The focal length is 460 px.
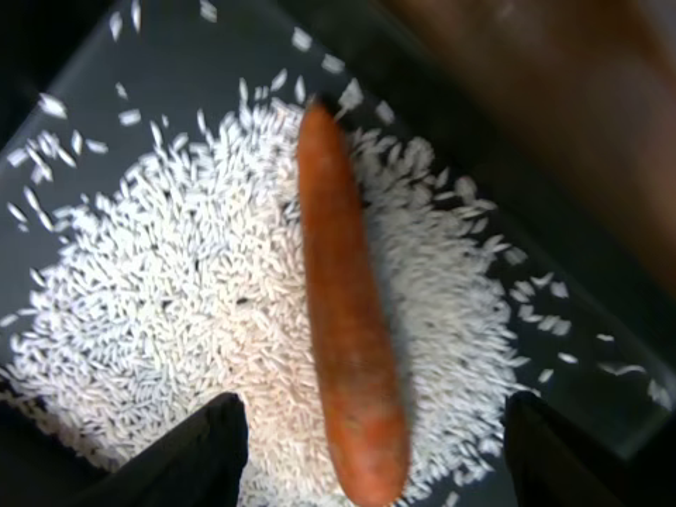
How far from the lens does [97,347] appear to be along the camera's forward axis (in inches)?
6.56

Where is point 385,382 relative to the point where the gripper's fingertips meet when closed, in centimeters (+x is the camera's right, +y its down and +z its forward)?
(0.9, 0.7, 5.0)

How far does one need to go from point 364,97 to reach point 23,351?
14.7 cm

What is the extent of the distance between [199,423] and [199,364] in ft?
0.298

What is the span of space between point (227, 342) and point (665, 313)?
0.543ft

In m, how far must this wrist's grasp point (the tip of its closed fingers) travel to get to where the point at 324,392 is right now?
0.054

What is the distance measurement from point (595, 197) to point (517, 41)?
0.203ft

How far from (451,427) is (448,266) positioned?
0.207ft

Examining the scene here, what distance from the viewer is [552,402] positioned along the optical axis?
0.172 meters

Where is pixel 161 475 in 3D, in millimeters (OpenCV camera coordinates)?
(-25, 31, 66)

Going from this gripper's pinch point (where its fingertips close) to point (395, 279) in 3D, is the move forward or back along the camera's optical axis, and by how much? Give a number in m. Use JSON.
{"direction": "forward", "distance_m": 0.067}

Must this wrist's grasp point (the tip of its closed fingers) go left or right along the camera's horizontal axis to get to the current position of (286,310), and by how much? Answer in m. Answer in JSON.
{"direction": "left", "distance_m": 0.024}

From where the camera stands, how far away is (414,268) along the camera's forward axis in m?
0.161

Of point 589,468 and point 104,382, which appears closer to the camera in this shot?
point 589,468

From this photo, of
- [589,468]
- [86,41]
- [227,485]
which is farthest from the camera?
[86,41]

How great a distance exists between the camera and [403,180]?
0.157 m

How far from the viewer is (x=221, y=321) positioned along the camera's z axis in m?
0.165

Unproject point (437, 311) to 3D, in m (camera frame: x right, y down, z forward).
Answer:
(0.036, 0.021, 0.164)

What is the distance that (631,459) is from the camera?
0.576 feet

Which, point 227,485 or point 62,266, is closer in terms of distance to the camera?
point 227,485

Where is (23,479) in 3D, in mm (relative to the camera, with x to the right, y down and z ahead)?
(-107, 77, 163)

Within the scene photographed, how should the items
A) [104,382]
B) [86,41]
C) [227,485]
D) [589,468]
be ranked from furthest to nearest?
[104,382]
[86,41]
[227,485]
[589,468]

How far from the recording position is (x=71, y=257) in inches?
6.33

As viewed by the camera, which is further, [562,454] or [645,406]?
[645,406]

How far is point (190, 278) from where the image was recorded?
6.37 inches

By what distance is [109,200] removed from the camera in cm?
15.8

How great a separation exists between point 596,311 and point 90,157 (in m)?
0.186
